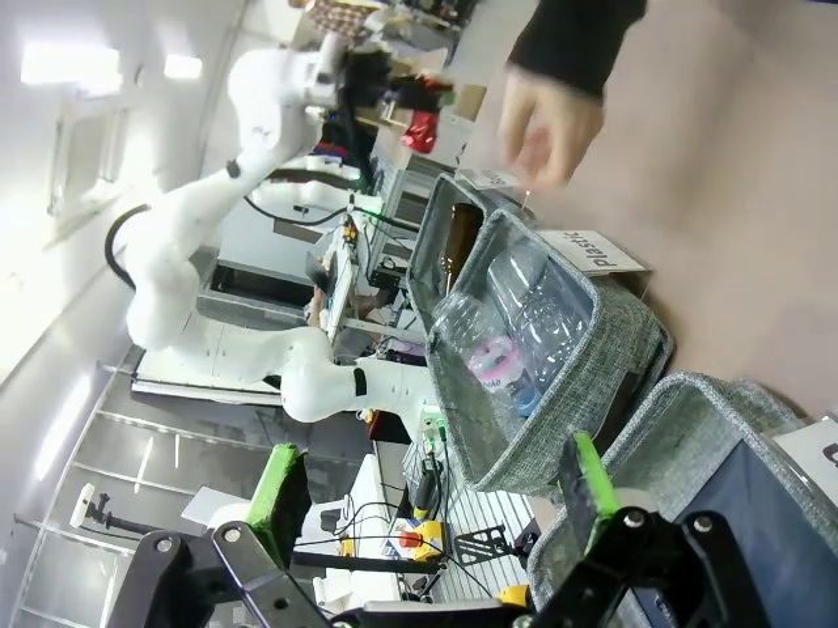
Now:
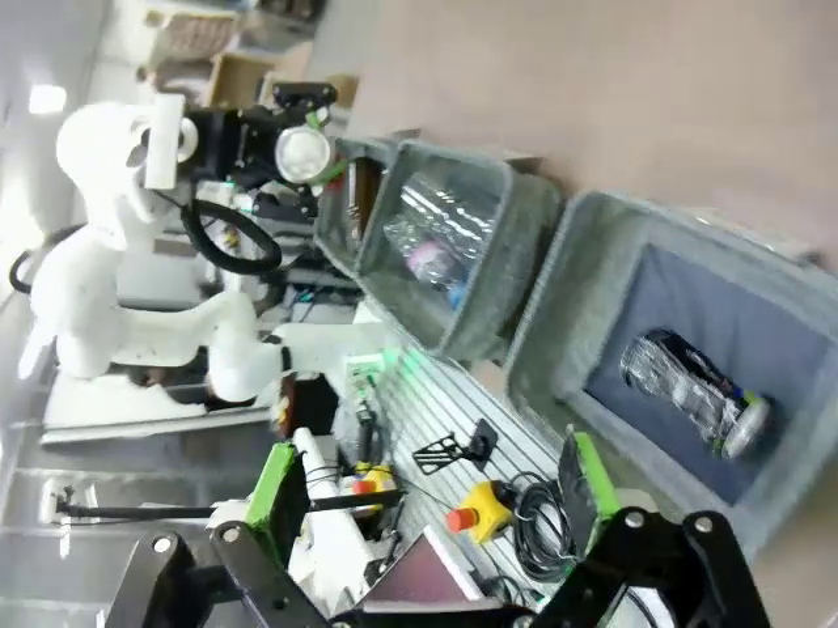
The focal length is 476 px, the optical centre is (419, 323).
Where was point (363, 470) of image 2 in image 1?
[418, 517]
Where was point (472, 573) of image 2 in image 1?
out of view
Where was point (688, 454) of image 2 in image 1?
out of view
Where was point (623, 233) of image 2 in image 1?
[717, 417]
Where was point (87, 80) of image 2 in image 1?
[227, 49]
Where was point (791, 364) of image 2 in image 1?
out of view
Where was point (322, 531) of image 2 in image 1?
hidden
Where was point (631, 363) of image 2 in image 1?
hidden
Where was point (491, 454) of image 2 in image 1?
hidden
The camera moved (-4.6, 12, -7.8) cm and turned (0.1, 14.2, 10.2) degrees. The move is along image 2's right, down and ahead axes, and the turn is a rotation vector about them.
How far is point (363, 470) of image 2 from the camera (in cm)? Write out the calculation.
In image 1: (418, 517)
Lens distortion: too large to triangulate
Depth by eye ≈ 112.1 cm
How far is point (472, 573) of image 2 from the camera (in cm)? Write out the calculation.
In image 1: out of view, so can't triangulate
Depth by eye ≈ 77.4 cm
